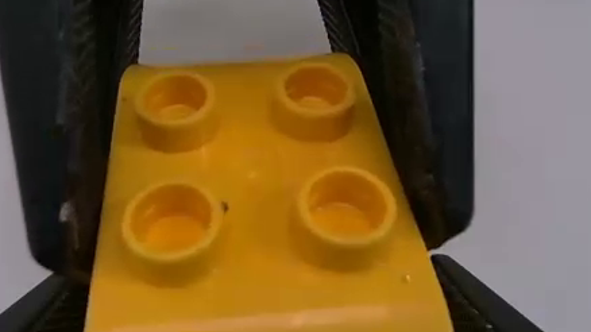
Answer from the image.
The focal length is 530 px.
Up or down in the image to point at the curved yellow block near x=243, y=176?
Up
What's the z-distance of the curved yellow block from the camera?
58 millimetres
